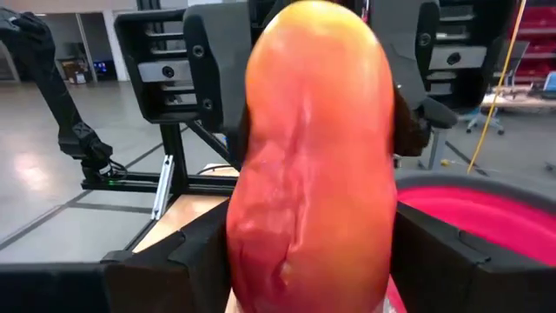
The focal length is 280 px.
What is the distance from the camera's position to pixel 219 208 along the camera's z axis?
3.61 inches

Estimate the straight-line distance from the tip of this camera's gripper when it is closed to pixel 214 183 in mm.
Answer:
640

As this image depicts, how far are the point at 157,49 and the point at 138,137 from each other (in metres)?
3.864

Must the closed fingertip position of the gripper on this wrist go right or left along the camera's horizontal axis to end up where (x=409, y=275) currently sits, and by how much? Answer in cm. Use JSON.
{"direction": "right", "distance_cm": 2.7}

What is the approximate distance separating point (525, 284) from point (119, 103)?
5.946 m

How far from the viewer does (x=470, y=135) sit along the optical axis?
11.337 ft

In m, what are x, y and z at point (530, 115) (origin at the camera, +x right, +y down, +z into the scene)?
(3.810, -0.645, 4.210)

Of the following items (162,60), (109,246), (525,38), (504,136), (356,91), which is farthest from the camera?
(525,38)

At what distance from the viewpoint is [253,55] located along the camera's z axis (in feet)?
0.265

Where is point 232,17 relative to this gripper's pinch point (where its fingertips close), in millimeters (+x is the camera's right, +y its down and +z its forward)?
(-30, -77, 7)

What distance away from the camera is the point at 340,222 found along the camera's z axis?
0.072 m

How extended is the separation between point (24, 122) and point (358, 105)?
19.338 feet

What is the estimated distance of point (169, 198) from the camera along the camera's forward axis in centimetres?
68.9

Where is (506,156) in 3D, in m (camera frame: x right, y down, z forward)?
(2.364, -0.008, 2.891)

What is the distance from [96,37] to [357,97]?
20.573ft

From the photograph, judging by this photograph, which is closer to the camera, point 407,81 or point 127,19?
point 407,81

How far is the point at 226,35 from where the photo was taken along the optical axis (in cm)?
11.5

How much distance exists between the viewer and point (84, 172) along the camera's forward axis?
2.382 feet

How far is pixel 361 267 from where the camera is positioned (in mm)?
74

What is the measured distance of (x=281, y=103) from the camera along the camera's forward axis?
0.072m

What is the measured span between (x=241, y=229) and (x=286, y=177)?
1.9 cm

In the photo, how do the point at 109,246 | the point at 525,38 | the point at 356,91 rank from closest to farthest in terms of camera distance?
the point at 356,91 < the point at 109,246 < the point at 525,38

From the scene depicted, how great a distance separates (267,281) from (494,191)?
12.19 inches

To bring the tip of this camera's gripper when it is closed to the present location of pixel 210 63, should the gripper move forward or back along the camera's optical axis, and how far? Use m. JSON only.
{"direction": "forward", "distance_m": 0.019}

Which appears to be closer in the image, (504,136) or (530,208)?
(530,208)

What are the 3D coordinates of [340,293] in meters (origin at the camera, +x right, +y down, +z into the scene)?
(0.016, 0.036, 0.073)
